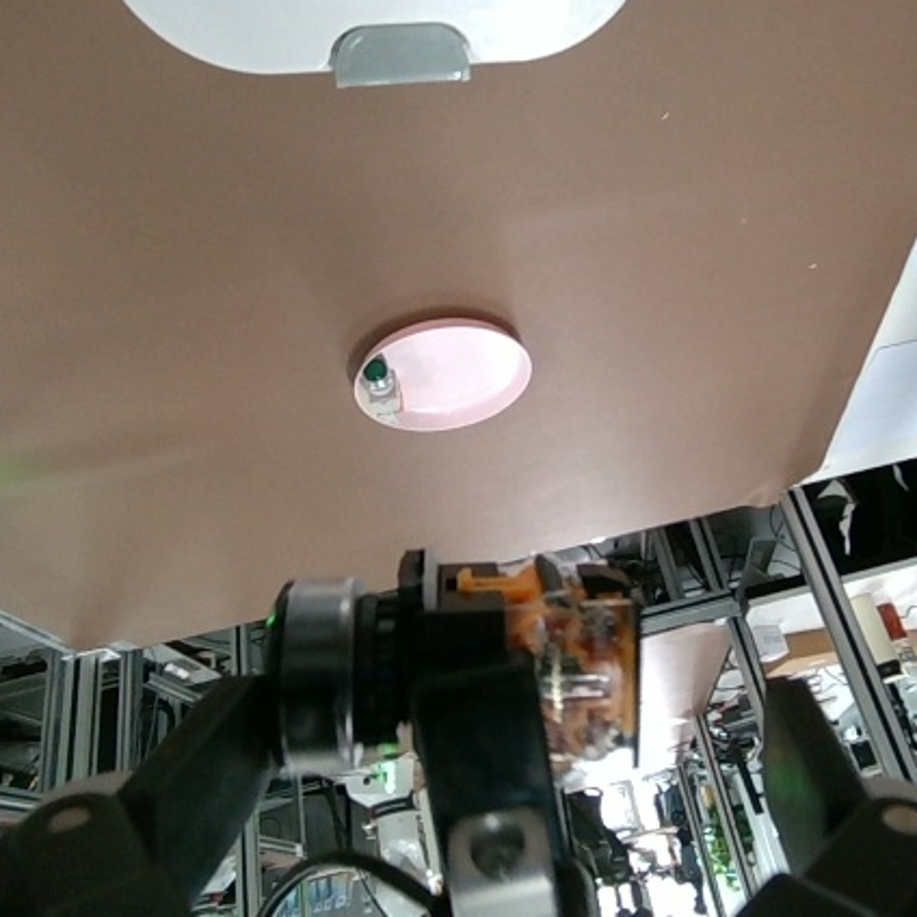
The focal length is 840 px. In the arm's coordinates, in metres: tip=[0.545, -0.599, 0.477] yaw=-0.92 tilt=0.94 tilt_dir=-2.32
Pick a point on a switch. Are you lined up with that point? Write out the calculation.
Switch: pixel (576, 667)
Spot straight below the gripper: (516, 724)
Gap right in the picture ≈ 0.014 m
Gap up in the picture ≈ 0.003 m
Picture right, in the arm's axes = (cos(yaw), sin(yaw)) = (cos(-0.92), sin(-0.92)) = (0.606, -0.796)
Picture up, in the arm's axes = (-sin(yaw), cos(yaw)) = (0.796, 0.606)
Move = gap right × picture right + gap up × picture up = 0.014 × (0.606, -0.796) + 0.003 × (0.796, 0.606) = (0.011, -0.009) m
Target = tip + move = (0.545, -0.599) + (0.011, -0.009) = (0.556, -0.608) m
Distance to move = √(0.011² + (-0.009)²) = 0.014 m
Lined up (within 0.02 m)? 0.014 < 0.02, so yes
